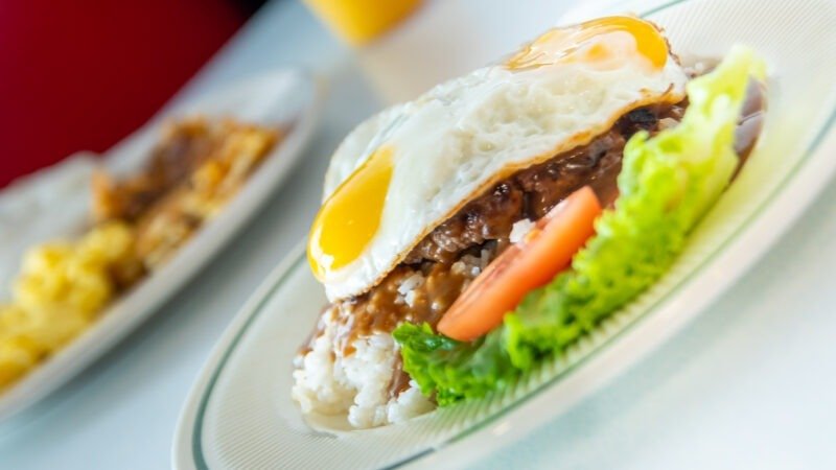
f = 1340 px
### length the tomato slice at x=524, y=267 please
approximately 61 mm

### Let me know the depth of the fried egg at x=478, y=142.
approximately 448 mm

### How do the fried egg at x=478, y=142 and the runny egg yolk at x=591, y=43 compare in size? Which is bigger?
the fried egg

